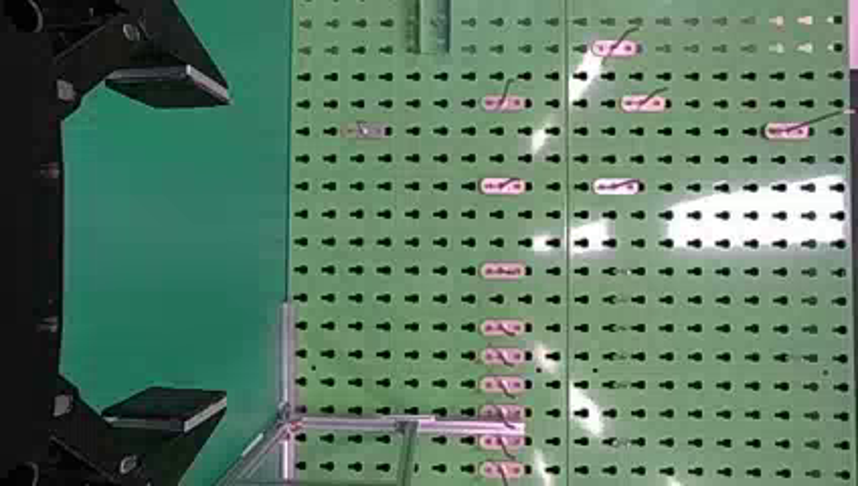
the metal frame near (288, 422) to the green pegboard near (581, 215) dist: 62.1 centimeters.
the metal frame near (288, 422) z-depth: 73.4 centimeters.
